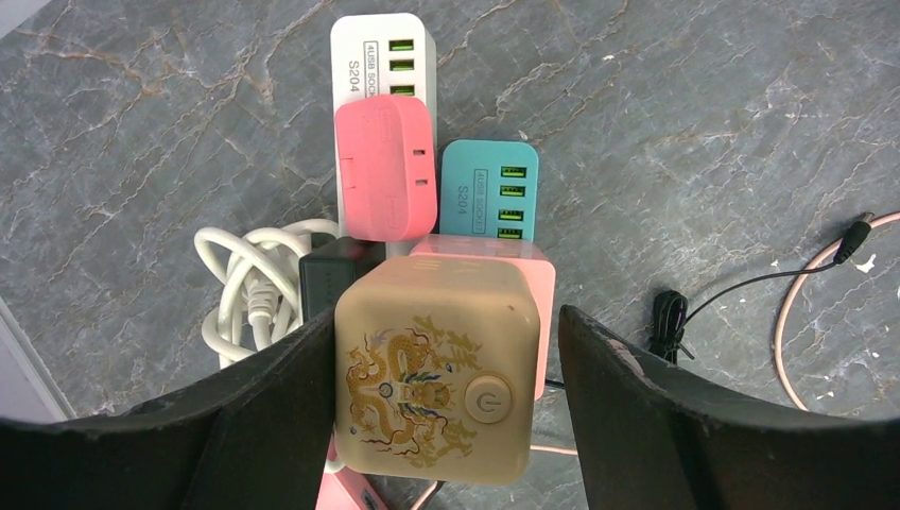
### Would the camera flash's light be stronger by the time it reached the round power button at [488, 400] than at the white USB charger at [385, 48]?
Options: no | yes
yes

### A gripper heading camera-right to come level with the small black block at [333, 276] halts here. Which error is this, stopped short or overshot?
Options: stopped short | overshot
overshot

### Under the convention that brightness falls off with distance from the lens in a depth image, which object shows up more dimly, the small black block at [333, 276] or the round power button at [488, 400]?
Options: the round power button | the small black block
the small black block

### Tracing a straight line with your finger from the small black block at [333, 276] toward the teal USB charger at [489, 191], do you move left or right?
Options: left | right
right

